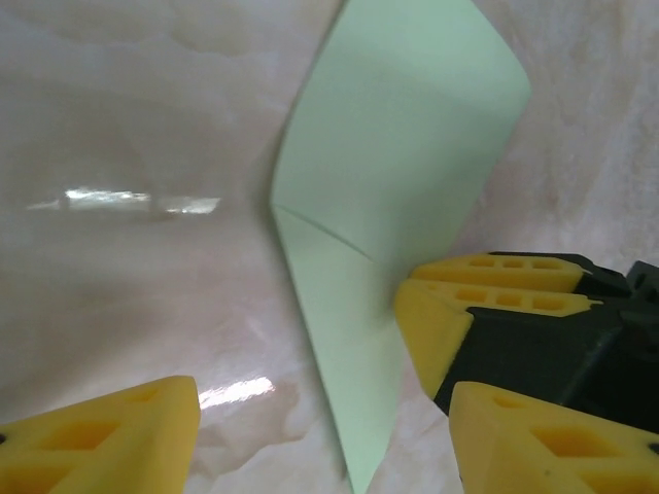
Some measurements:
How far is the paper located at column 396, row 186 to point column 616, row 362 (centimeters)? Digits only. Answer: 8.9
the depth at the paper located at column 396, row 186 (centimeters)? Digits only. Answer: 15.6
Please compute the straight-line distance between point column 103, row 125 and point column 317, row 55. (in centimeters) Digits only. Answer: 6.6
Which is the more distant of point column 175, row 86 and point column 317, row 55? Answer: point column 317, row 55
Kindly provide the distance between point column 136, row 329 and point column 325, row 195. (in centimeters) Digits only. Answer: 7.0
How much distance separates the camera from point column 325, row 195 (centimeters)? Digits only. Answer: 13.5
Point column 136, row 329 is how far from the camera (centimeters)? Digits only. Answer: 10.5
Based on this photo, what's the distance between point column 175, row 86 and point column 222, row 280 (centimeters)? Digits only. Answer: 5.3
